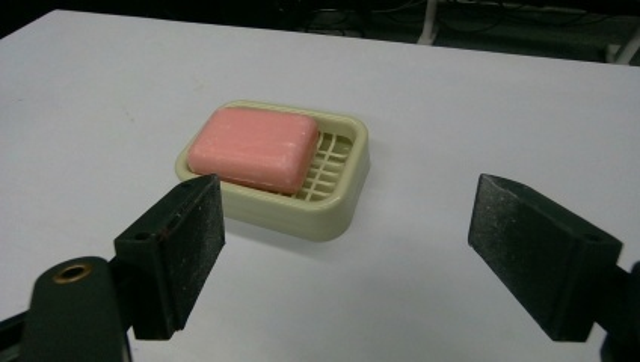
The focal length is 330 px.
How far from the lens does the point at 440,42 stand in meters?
1.570

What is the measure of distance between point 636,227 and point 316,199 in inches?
7.59

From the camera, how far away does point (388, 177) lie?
236mm

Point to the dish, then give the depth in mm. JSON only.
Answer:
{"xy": [343, 198], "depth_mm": 192}

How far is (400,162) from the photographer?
0.800 ft

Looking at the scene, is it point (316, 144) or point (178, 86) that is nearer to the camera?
point (316, 144)

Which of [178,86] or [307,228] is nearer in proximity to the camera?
[307,228]

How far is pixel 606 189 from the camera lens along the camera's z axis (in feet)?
0.696

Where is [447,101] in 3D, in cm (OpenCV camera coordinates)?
(11.0, -6.9, 27.9)

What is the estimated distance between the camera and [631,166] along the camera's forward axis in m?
0.221

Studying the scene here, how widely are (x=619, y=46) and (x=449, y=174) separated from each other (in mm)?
1766

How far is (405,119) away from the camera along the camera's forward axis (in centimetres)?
27.1

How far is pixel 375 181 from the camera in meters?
0.235

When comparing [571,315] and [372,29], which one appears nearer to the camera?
[571,315]

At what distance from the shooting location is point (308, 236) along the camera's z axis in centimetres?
20.7

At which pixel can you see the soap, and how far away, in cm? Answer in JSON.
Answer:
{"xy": [254, 148], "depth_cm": 20.5}

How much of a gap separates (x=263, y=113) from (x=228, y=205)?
0.067 metres

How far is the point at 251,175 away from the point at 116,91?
244 millimetres

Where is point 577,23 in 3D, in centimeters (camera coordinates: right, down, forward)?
(124.0, -76.1, 155.9)
